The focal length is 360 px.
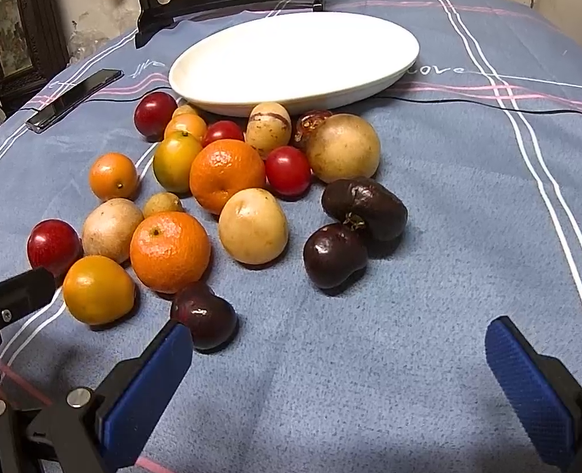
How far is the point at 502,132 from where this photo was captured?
0.231m

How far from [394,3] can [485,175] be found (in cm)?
45.3

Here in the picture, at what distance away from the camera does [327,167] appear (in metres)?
0.204

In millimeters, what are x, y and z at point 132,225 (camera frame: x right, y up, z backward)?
(-95, 5, -196)

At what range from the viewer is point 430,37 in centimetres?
37.0

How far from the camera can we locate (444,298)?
0.511 ft

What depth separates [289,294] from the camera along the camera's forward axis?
17.2cm

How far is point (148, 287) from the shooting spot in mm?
175

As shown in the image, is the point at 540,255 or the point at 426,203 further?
the point at 426,203

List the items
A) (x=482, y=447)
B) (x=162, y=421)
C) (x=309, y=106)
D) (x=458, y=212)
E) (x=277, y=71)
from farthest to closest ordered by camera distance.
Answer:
(x=277, y=71)
(x=309, y=106)
(x=458, y=212)
(x=162, y=421)
(x=482, y=447)

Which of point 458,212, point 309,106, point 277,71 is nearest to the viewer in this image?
point 458,212

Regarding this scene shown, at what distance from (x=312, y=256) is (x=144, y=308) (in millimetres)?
97

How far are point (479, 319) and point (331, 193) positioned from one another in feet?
0.307

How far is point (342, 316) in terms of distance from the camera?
0.526 feet

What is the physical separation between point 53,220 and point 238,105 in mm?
156

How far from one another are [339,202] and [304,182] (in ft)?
0.162

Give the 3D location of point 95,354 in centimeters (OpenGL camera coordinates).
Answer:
(-10.5, -6.2, -16.0)

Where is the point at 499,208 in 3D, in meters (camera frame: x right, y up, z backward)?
(0.124, 0.016, -0.186)

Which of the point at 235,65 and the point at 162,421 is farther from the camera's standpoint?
the point at 235,65

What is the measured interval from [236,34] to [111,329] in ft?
1.227

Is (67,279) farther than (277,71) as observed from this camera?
No

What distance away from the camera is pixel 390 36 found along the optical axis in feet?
1.105

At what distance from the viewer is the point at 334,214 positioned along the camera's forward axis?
17.2 cm
